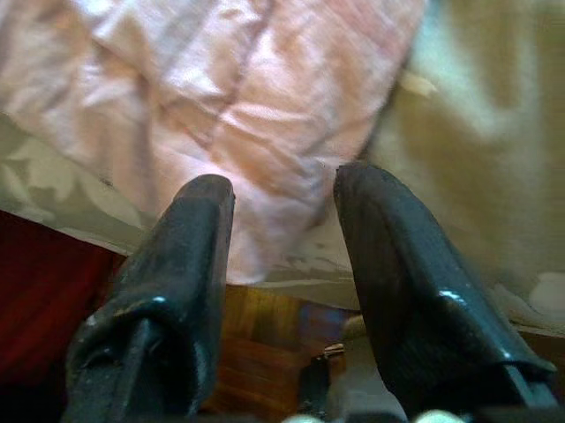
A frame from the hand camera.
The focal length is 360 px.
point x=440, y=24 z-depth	10.0 cm
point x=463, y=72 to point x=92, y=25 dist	11.3 cm
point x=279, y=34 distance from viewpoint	10.1 cm
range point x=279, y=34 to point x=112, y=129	6.5 cm
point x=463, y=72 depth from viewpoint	10.1 cm
